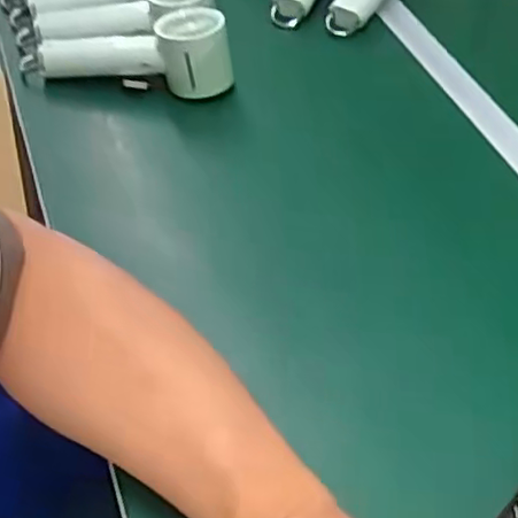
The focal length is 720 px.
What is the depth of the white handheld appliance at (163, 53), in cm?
65.9
